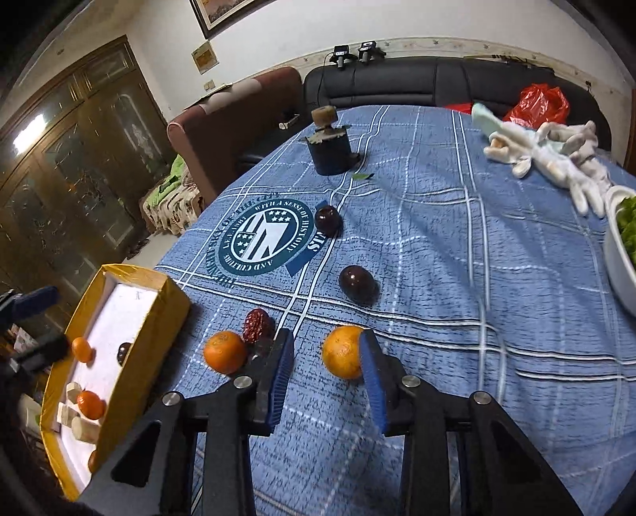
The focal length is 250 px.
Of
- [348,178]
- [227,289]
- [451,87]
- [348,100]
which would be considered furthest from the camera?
[348,100]

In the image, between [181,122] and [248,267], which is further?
[181,122]

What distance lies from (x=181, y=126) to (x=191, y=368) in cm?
115.1

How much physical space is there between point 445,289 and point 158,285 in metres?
0.275

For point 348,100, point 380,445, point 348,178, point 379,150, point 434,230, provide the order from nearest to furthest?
point 380,445
point 434,230
point 348,178
point 379,150
point 348,100

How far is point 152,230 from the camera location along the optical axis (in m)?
2.127

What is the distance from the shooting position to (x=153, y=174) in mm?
2294

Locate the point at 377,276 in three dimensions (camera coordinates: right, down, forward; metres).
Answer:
(0.042, 0.002, 0.189)

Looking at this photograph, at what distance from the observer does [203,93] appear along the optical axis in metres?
1.736

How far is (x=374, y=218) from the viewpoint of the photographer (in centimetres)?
22.9

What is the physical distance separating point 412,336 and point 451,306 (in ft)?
0.112

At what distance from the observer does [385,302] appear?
174 millimetres

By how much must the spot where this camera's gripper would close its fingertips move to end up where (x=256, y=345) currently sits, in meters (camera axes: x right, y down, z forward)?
(-0.050, 0.016, 0.036)

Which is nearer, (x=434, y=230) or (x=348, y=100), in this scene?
(x=434, y=230)

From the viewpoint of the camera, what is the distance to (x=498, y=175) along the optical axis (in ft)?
0.751

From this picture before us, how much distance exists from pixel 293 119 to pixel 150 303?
1411mm

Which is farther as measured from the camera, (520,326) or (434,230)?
(434,230)

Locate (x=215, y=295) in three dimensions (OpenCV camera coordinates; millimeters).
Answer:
(-108, 23, 226)

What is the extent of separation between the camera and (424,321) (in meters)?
0.155

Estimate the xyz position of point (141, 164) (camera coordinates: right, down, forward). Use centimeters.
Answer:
(-220.3, -131.4, 211.1)

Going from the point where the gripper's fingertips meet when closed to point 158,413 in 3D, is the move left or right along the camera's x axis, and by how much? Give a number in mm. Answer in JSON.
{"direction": "left", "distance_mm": 53}

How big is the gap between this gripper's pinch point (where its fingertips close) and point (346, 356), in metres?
0.016

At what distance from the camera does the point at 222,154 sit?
1.094 m

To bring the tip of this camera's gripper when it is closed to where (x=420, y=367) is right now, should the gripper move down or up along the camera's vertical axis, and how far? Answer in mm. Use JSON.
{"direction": "down", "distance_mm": 23}

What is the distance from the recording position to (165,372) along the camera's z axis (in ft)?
0.595

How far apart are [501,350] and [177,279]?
320 millimetres

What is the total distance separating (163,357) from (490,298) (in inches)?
10.78
